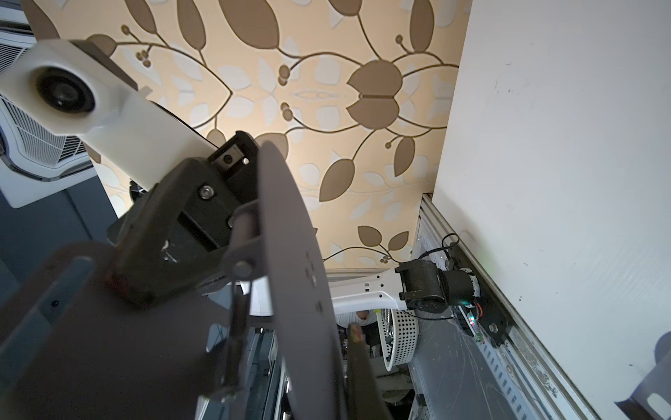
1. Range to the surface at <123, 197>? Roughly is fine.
71 centimeters.
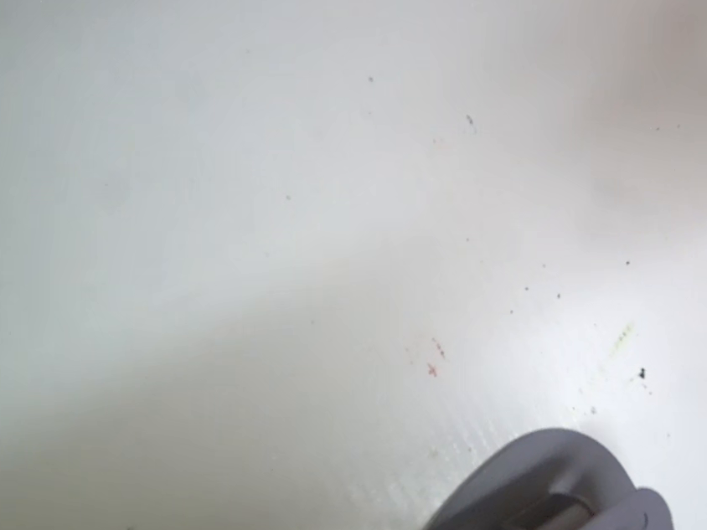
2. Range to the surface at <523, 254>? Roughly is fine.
13 centimeters.
